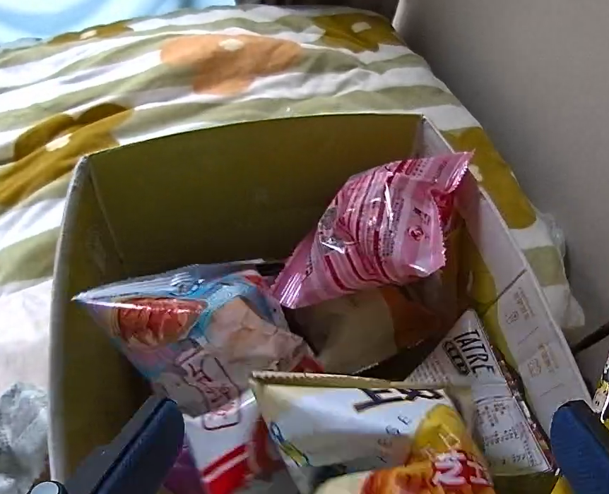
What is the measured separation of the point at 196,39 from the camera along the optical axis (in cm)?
95.2

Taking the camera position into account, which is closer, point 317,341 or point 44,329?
point 317,341

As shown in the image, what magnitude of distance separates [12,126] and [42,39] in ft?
1.76

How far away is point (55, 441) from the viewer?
0.18 meters

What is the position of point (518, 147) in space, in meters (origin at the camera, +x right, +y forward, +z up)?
(0.502, 0.935, 0.249)

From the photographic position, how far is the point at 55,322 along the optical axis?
218 millimetres

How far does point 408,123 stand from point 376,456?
26.4 cm

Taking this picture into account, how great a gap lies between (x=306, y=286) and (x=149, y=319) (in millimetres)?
115

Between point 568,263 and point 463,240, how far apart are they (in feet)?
2.22

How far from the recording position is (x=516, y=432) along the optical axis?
0.699 feet

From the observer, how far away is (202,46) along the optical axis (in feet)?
3.02

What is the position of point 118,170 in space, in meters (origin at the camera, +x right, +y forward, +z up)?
(-0.140, 0.302, 0.058)

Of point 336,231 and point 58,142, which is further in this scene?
point 58,142

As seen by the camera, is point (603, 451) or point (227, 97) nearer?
point (603, 451)

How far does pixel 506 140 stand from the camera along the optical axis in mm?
973

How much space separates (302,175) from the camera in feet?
1.14

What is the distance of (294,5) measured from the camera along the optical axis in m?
1.26
